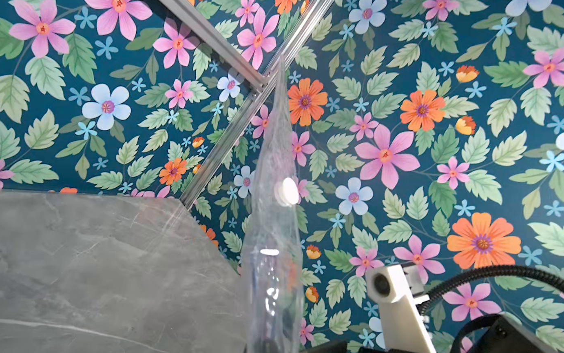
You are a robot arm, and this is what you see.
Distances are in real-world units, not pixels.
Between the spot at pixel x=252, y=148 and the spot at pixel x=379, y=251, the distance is 42.6 cm.
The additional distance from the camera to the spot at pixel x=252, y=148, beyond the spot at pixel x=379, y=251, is 14.6 cm.
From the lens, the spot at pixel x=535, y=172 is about 56.7 cm away.
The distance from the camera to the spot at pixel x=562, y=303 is 53.0 cm.
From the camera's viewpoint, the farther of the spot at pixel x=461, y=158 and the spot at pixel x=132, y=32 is the spot at pixel x=461, y=158.
